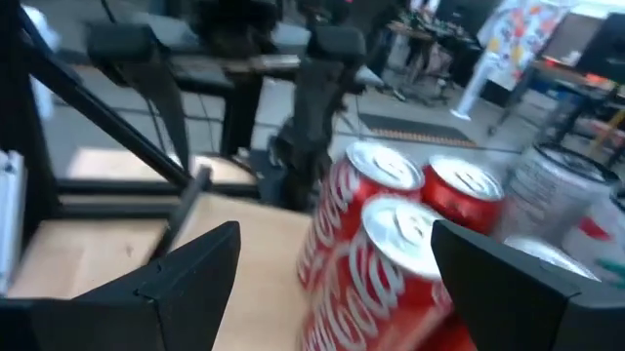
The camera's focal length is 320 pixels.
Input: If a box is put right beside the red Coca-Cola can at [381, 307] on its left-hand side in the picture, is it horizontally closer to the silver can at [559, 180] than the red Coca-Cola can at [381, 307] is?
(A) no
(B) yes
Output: A
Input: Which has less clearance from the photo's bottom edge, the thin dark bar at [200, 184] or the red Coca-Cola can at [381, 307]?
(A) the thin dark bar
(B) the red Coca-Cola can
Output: B
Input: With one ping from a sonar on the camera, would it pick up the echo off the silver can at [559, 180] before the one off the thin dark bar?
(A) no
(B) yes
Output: B
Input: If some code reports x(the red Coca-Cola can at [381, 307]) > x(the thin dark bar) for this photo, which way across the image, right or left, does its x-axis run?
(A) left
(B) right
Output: B
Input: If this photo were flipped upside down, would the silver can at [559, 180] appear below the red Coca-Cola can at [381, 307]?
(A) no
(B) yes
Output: B
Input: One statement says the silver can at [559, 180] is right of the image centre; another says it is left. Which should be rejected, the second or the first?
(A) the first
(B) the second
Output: B
